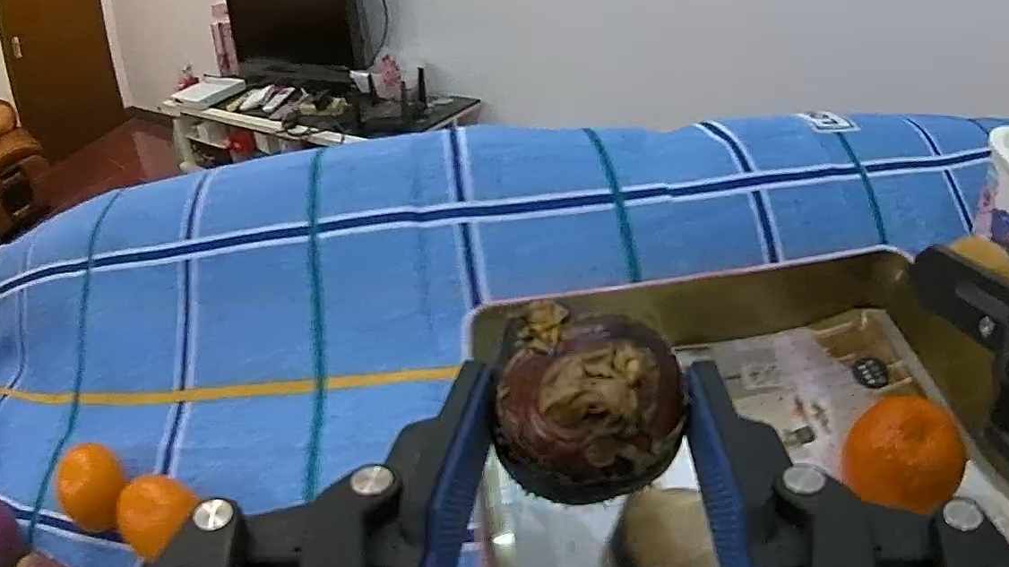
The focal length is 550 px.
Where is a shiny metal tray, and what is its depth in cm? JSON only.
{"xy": [783, 285], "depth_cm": 23.0}
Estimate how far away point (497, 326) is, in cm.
20.2
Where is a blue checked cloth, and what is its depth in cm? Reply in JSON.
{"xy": [335, 271], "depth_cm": 24.8}
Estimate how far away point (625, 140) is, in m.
0.30
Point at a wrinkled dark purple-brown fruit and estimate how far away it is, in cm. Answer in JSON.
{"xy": [590, 437], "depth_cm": 9.9}
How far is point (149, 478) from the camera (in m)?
0.14
